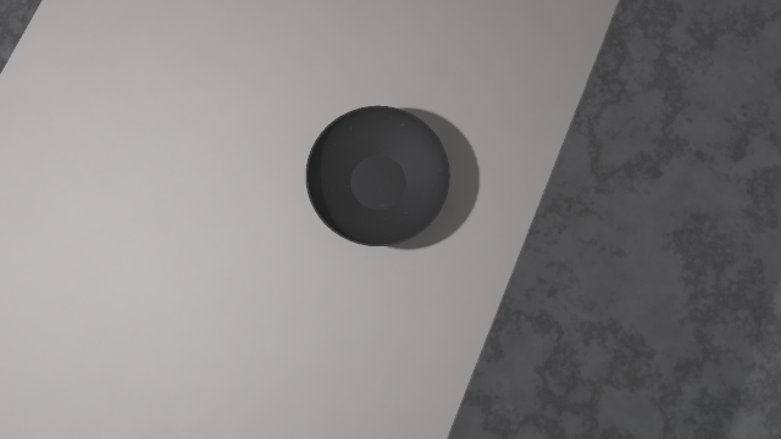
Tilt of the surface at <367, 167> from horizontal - 0 degrees
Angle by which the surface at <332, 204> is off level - 36 degrees
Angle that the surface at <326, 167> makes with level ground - 37 degrees
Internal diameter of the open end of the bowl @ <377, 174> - 14.0 centimeters
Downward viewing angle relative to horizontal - 81 degrees
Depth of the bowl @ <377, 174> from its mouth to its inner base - 3.5 centimeters
